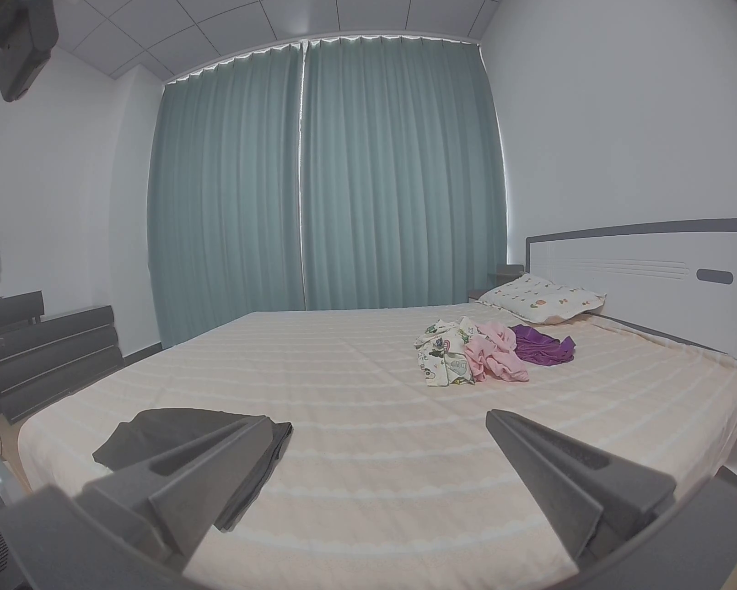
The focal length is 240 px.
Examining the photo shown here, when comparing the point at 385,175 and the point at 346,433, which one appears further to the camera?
the point at 385,175

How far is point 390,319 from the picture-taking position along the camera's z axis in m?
1.228

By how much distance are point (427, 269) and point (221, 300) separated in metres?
1.812

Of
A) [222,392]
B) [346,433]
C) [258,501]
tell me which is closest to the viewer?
[258,501]

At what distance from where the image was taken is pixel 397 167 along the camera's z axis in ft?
5.739

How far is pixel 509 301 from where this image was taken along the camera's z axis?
1185 millimetres

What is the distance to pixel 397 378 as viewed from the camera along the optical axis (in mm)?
577

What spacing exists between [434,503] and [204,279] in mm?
2336

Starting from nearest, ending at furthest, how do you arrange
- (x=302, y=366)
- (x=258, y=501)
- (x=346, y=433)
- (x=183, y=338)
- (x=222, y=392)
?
1. (x=258, y=501)
2. (x=346, y=433)
3. (x=222, y=392)
4. (x=302, y=366)
5. (x=183, y=338)

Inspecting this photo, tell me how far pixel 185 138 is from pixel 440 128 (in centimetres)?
236.5

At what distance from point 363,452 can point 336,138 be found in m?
2.069

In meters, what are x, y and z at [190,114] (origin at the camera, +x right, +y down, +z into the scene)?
(-1.757, -1.781, 1.643)

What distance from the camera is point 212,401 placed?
1.520 ft

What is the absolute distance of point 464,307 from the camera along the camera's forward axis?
4.612 feet

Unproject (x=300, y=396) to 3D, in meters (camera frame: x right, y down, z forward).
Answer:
(-0.156, 0.231, 0.505)

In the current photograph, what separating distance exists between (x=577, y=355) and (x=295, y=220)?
1919mm

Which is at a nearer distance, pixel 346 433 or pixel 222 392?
pixel 346 433

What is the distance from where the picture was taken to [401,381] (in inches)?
22.18

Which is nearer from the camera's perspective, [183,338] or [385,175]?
[385,175]

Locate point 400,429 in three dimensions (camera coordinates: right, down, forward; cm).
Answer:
(5.7, 23.9, 38.6)

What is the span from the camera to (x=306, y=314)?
1.483 m

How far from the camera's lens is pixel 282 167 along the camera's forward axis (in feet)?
5.741

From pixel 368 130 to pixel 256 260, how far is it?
1417 millimetres
